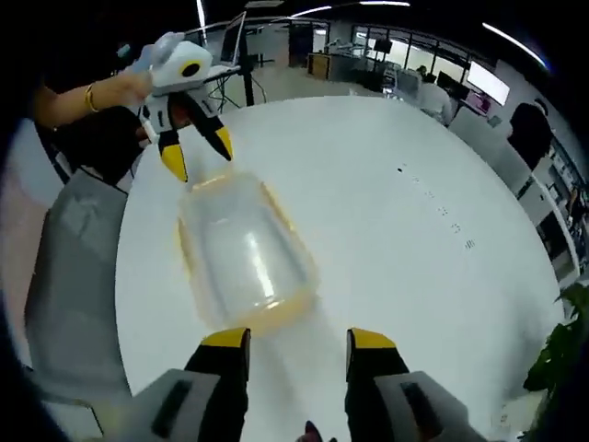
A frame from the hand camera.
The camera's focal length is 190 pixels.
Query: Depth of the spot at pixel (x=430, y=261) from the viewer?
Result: Approximately 24.3 centimeters.
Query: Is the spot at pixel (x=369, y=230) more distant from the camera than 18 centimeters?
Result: Yes
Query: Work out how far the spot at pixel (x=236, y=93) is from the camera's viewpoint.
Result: Somewhere near 254.6 centimeters.
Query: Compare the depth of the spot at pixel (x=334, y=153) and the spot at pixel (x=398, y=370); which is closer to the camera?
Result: The spot at pixel (x=398, y=370) is nearer the lens.
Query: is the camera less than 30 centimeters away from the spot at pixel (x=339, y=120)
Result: No
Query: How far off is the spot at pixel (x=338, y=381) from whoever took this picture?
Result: Roughly 16.5 centimeters from the viewpoint.
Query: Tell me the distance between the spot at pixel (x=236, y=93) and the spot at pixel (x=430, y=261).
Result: About 360.2 centimeters, straight-line.
